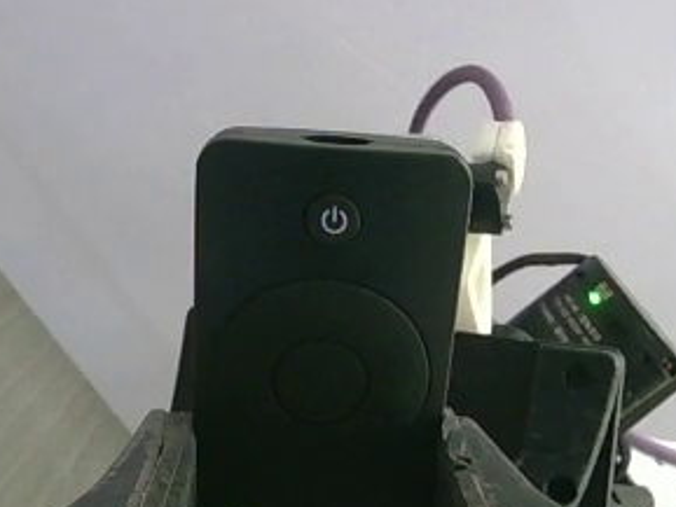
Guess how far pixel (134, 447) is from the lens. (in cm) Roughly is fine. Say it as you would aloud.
twelve centimetres
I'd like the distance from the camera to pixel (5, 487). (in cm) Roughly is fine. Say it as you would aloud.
fifty-seven centimetres
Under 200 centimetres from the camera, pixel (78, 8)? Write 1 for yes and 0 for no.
1
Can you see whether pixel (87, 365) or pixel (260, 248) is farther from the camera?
pixel (87, 365)
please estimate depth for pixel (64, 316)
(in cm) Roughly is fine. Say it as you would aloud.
seventy-nine centimetres
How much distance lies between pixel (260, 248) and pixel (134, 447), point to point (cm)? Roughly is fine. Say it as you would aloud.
three centimetres
